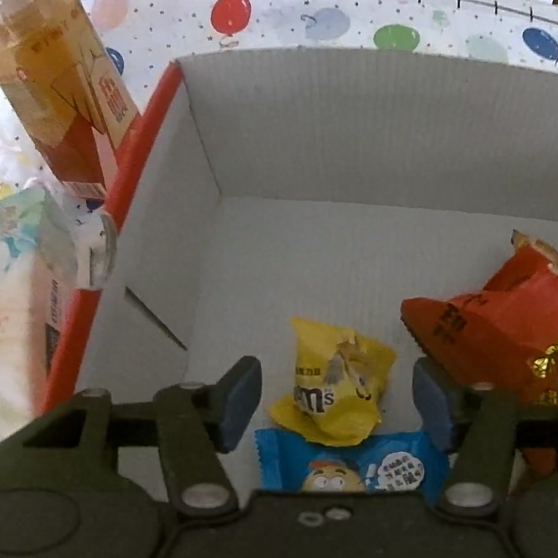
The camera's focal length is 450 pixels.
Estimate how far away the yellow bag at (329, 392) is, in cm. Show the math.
Real size ≈ 5.1 cm
Endpoints: (318, 442), (345, 328)
Size in pixels = sqrt((345 - 318)^2 + (442 - 328)^2) = 117 px
Distance = focal length * real size / size in pixels = 450 * 5.1 / 117 = 19.6 cm
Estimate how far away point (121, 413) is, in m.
0.09
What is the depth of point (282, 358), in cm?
22.3
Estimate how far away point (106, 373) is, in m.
0.14
